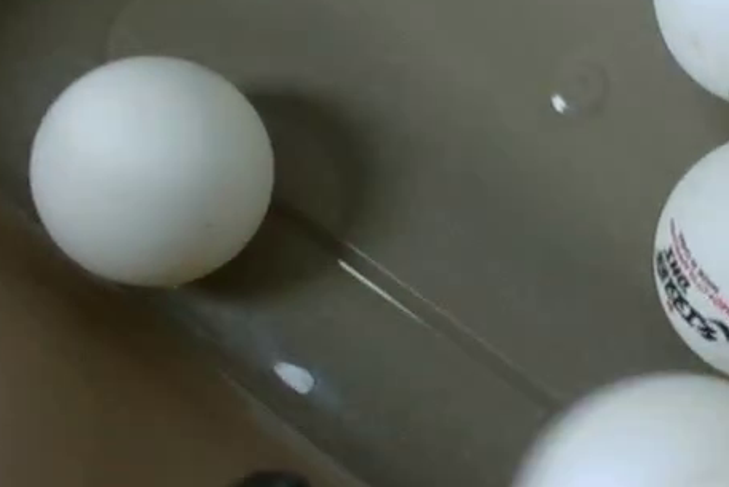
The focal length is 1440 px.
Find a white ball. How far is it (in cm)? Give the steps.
Location: (150, 165)
Edge pixels: (68, 255), (235, 87)
Size in pixels = √((235 − 68)² + (255 − 87)²) = 237 px
Real size ≈ 3.9 cm
Depth = focal length × real size / size in pixels = 1440 × 3.9 / 237 = 23.7 cm
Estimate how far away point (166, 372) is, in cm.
25.3
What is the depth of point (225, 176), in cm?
23.7
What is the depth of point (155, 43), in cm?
27.7
